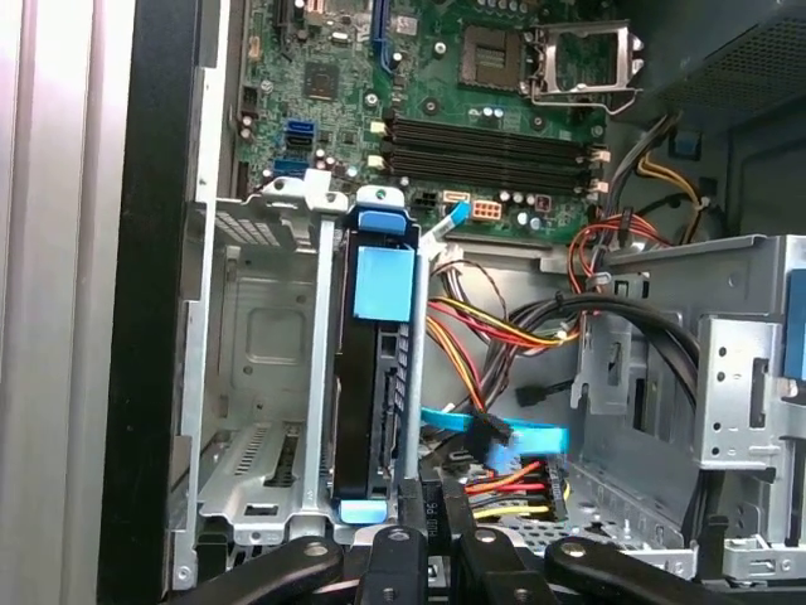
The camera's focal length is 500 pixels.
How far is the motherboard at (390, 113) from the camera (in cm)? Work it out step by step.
Actual size ≈ 24.2 cm
Edge pixels: (238, 106), (605, 124)
Size in pixels = √((605 − 238)² + (124 − 106)²) = 367 px
Distance from the camera = focal length × actual size / size in pixels = 500 × 24.2 / 367 = 33.0 cm
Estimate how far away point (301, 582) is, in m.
0.093
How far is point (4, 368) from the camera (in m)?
0.303
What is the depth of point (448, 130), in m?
0.319
